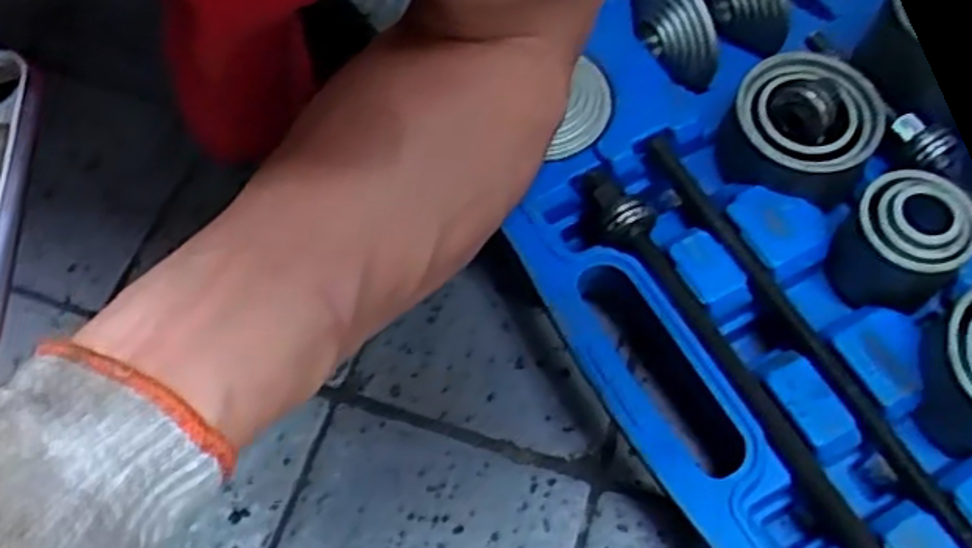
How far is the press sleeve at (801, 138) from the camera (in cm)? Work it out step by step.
Edges: (732, 102), (880, 143)
Actual size ~ 9.0 cm
Size in the image = sqrt((880 - 732)**2 + (143 - 102)**2) = 154 px
Focal length ~ 900 px
Depth = focal length * actual size / size in the image = 900 * 9.0 / 154 = 52.6 cm
